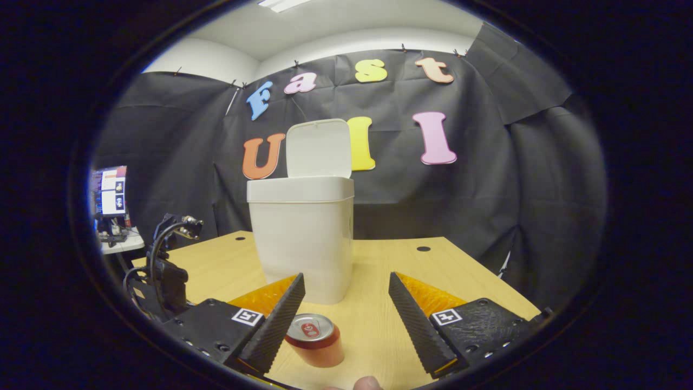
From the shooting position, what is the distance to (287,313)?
90 mm

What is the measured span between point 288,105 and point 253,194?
34.75 inches

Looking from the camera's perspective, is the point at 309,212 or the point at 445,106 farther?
the point at 445,106

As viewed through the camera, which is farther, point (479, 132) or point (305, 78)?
point (305, 78)

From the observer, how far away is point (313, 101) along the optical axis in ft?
2.665

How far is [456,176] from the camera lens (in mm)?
643

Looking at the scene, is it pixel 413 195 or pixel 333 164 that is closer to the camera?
pixel 333 164

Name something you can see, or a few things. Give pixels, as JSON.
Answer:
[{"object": "red can", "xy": [314, 340]}]

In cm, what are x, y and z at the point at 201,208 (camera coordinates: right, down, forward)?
(-102.6, 5.3, 87.3)

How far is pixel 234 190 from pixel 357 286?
979mm

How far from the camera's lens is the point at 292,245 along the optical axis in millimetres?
292

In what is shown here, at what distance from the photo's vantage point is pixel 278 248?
0.296 m

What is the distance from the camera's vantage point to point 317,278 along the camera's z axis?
0.983ft

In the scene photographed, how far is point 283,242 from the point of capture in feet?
0.959

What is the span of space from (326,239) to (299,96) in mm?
1002

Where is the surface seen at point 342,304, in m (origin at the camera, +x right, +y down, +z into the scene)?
(-0.014, 0.256, 0.315)

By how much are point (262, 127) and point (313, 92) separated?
0.405 metres

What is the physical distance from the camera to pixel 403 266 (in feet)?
1.588
